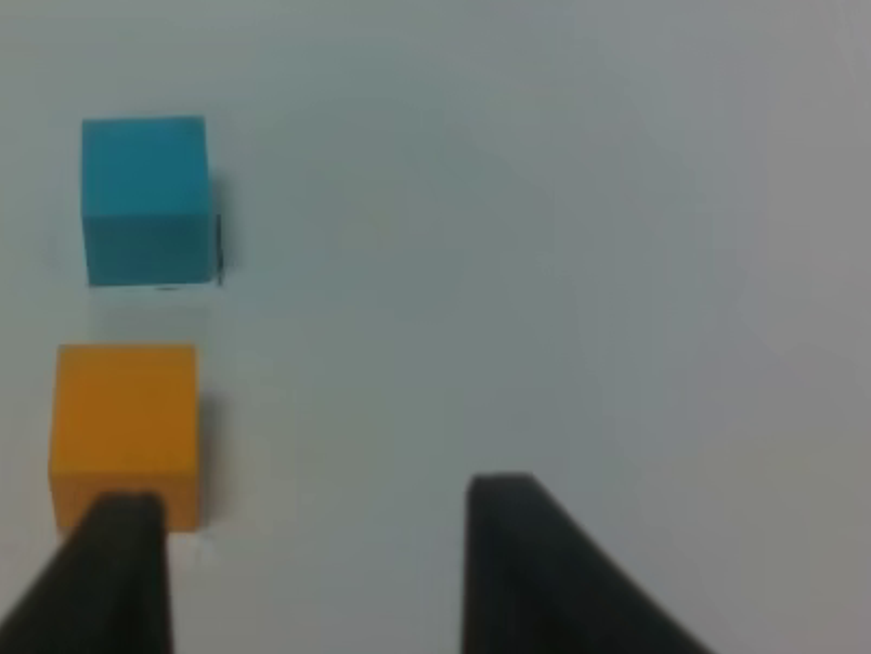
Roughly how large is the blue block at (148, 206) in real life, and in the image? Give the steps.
Real span ≈ 5.3 cm
Edges: (145, 120), (151, 282)
Span in pixels = √((151 - 145)² + (282 - 120)²) = 162 px
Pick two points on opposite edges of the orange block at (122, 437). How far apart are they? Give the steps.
Real span ≈ 3.9 cm
Edges: (53, 437), (198, 437)
Span in pixels = 198 - 53 = 145 px
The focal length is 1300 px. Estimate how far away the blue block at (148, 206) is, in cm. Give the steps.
Depth = focal length · real span / span in pixels = 1300 · 5.3 / 162 = 42.5 cm
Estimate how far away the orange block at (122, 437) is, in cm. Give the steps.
Depth = focal length · real span / span in pixels = 1300 · 3.9 / 145 = 35.0 cm
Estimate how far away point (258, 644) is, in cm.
35.5
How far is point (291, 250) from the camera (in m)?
0.443
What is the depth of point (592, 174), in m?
0.468
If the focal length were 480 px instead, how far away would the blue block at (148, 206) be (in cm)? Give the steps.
Depth = focal length · real span / span in pixels = 480 · 5.3 / 162 = 15.7 cm
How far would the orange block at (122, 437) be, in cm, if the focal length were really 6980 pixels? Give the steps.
Depth = focal length · real span / span in pixels = 6980 · 3.9 / 145 = 187.7 cm
